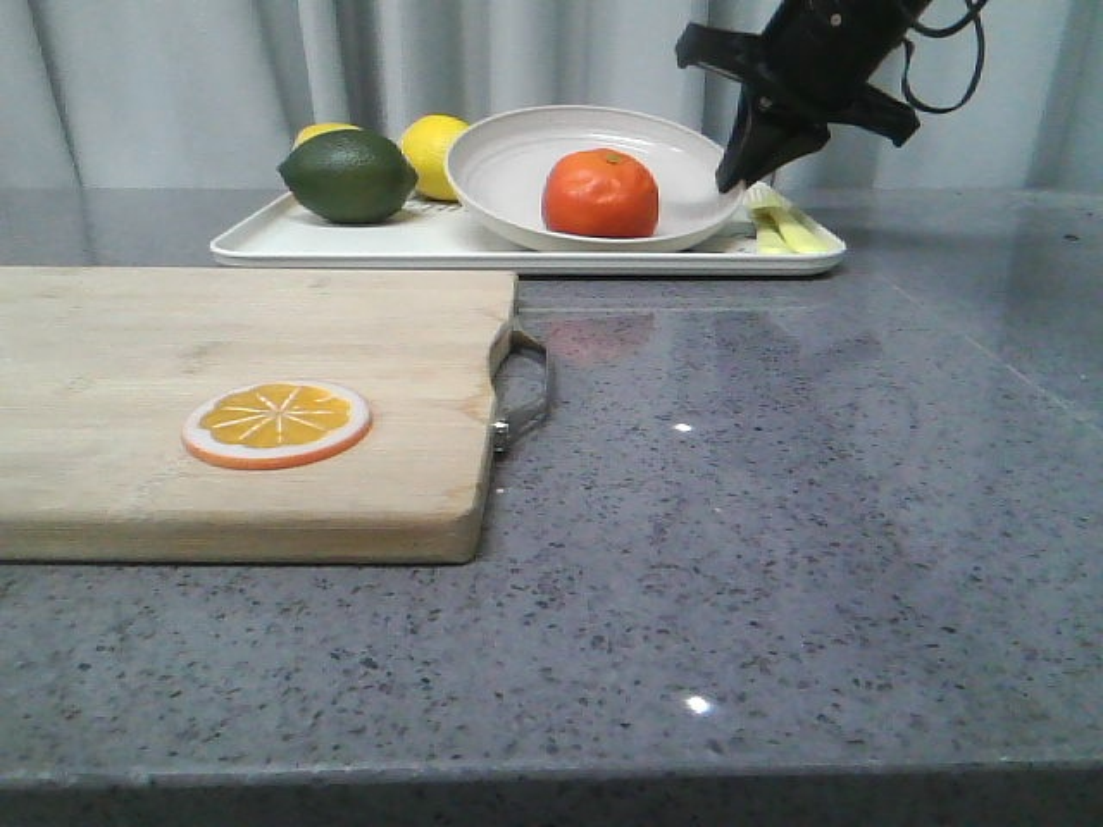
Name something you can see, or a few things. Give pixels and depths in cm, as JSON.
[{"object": "beige round plate", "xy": [500, 167], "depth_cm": 59.3}, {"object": "orange mandarin", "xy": [586, 192], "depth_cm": 47.8}, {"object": "green lime", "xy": [333, 176], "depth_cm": 57.3}, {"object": "grey curtain", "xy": [1031, 121], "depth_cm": 74.8}]
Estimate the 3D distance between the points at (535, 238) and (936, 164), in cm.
49.1
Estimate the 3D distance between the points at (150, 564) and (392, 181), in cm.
40.6
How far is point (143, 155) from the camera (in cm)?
75.3
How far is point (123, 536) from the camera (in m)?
0.229
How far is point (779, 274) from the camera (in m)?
0.480
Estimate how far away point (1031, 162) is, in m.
0.764
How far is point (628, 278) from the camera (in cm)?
48.3
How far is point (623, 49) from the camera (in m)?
0.735
